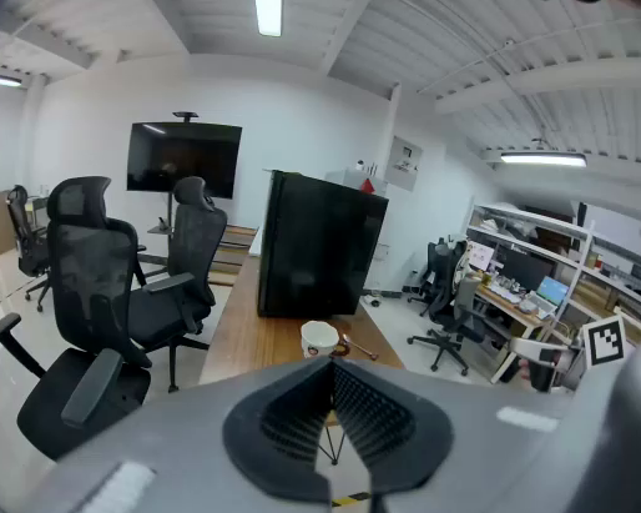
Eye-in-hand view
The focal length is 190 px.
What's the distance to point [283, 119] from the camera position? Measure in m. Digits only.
1.83
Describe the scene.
This is a wide-angle view of a bright office or workshop with white walls and a ribbed white ceiling. Black mesh chairs stand around a wooden table that holds a black box-shaped appliance and a white cup, with a screen on a stand behind. Cluttered desks and shelves are on the right, and a dark gripper is in the foreground.
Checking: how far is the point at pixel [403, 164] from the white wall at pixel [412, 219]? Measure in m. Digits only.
0.72
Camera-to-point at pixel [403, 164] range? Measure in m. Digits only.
2.08
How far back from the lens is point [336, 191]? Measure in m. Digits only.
0.54
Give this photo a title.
A gripper's view of a wooden table in a white-walled office.
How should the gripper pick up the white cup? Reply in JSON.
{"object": "white cup", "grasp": "close the jaws gently on opposite sides or on the rim", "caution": "keep it upright in case it holds something, and avoid bumping the black appliance"}
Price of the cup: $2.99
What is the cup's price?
The cup's price is $2.99.
